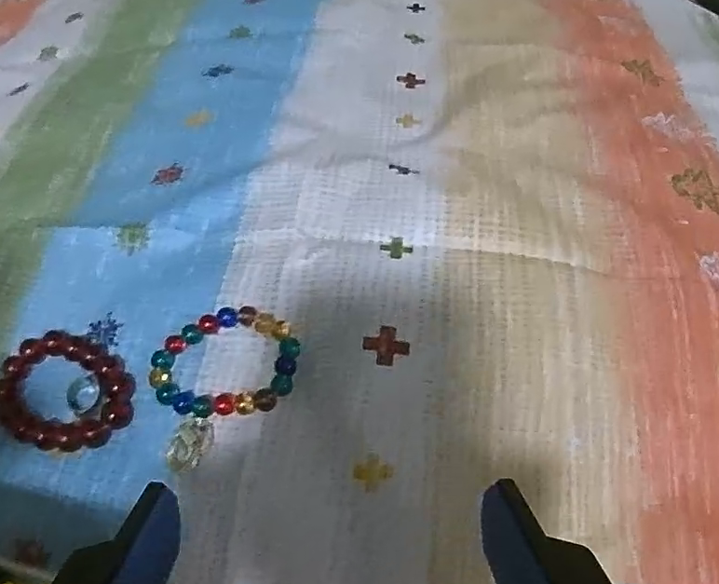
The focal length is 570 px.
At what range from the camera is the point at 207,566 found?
0.637 ft

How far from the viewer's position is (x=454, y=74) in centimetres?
38.5

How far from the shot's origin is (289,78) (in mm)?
384

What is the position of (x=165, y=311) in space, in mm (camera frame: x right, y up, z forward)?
(-93, -8, 266)

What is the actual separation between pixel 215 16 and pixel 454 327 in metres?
0.37

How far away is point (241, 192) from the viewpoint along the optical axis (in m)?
0.31

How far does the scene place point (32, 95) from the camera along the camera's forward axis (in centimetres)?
40.1

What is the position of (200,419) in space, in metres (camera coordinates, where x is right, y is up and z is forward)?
(-0.067, -0.053, 0.231)

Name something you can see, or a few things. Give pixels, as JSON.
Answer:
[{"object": "multicoloured bead bracelet", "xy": [226, 361]}, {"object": "dark red bead bracelet", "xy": [62, 389]}]

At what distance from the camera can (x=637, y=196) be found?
0.31 metres

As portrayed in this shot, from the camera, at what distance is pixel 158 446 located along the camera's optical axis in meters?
0.23

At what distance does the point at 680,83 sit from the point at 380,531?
415 millimetres

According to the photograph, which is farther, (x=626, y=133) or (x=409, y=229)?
(x=626, y=133)

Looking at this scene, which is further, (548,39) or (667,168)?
(548,39)

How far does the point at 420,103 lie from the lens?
1.183 ft

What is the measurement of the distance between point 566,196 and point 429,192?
7.8cm

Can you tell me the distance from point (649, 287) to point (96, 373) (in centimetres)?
27.5

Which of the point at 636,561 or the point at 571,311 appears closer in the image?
the point at 636,561
